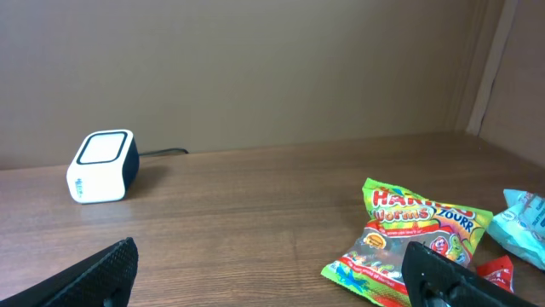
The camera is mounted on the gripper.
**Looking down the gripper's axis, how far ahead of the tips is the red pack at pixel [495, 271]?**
14 cm

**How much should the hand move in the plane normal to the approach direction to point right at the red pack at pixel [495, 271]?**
23 cm right / 16 cm down

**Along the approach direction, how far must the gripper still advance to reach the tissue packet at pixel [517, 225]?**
18 cm

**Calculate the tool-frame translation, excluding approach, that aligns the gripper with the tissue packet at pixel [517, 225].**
28 cm right / 13 cm down

